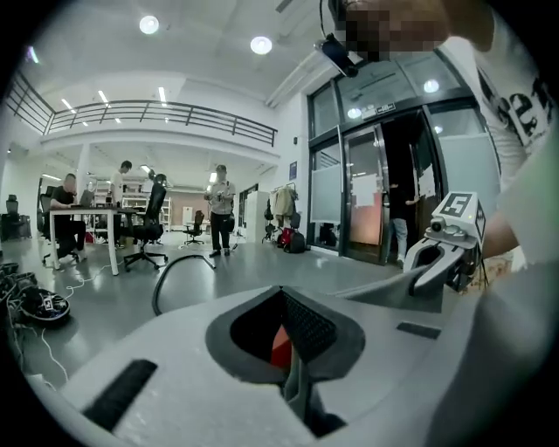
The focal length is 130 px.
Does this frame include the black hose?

Yep

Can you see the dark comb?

Nope

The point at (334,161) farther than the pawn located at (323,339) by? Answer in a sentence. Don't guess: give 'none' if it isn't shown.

none

